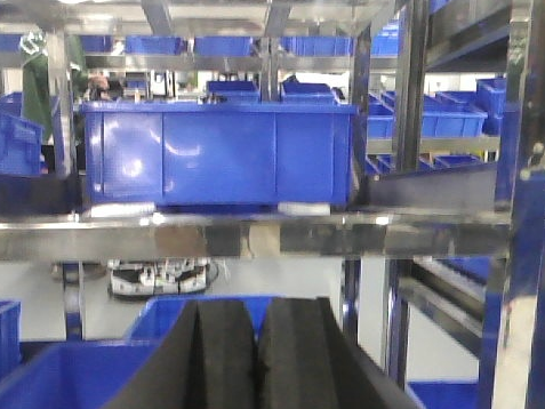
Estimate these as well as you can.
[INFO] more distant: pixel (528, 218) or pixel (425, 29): pixel (425, 29)
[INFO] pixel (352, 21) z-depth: 104.7 cm
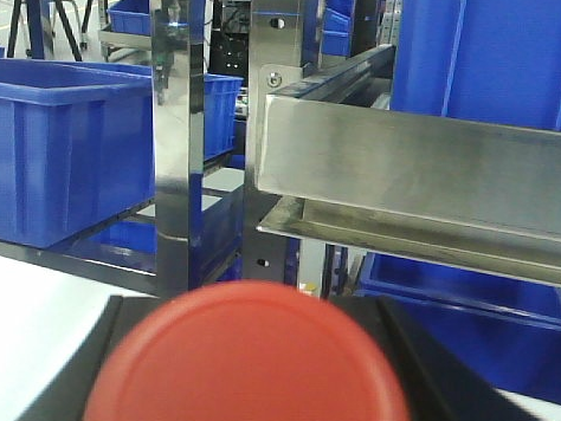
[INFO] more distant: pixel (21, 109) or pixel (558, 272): pixel (21, 109)
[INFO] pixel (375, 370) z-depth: 8.0 cm
